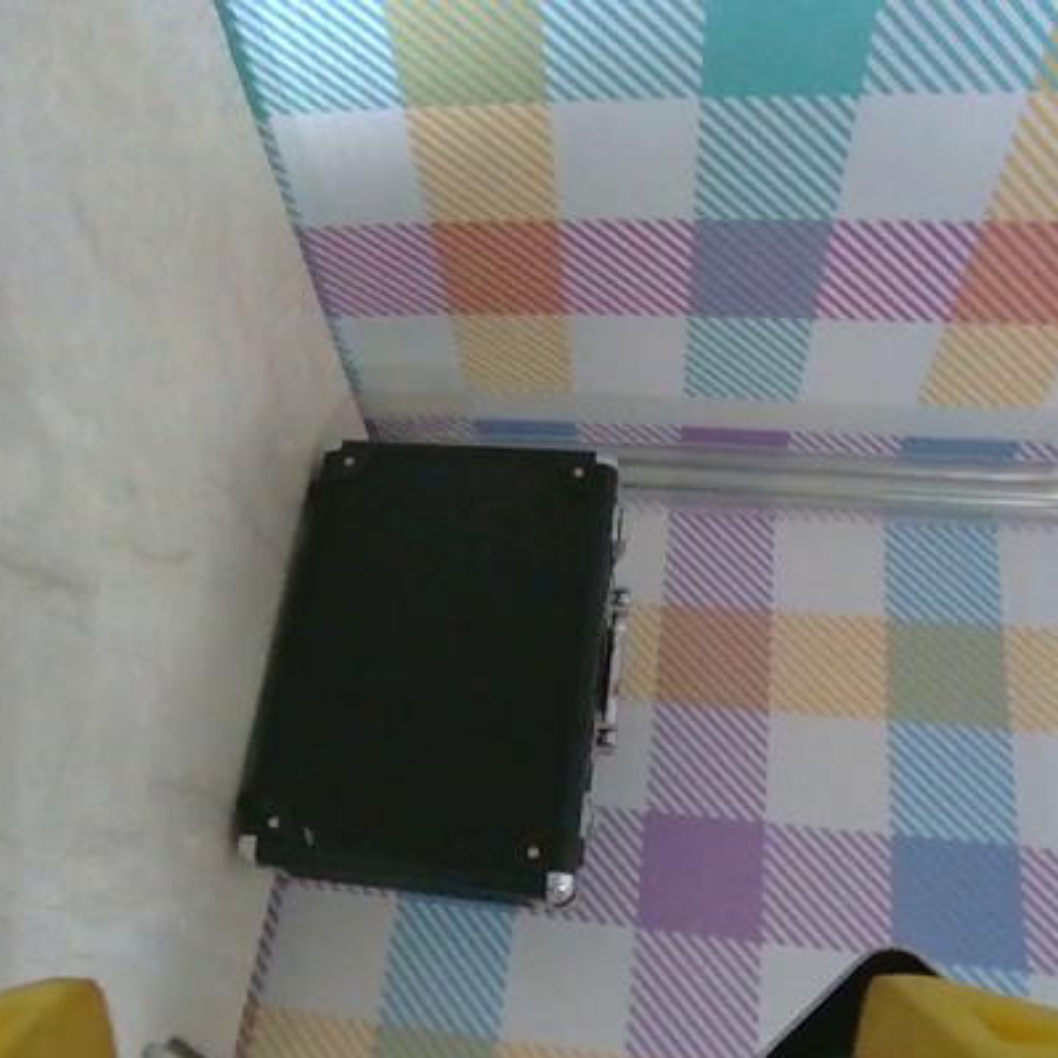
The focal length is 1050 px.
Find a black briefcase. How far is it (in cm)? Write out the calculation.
Position in the image: (433, 722)
Opposite edges: (411, 887), (462, 449)
Size in the image = √((462 − 411)² + (887 − 449)²) = 441 px
Physical size ≈ 29.4 cm
Distance = focal length × physical size / size in the image = 1050 × 29.4 / 441 = 70.0 cm
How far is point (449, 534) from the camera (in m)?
0.69
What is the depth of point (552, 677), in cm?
64.0
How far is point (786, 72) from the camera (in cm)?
57.3
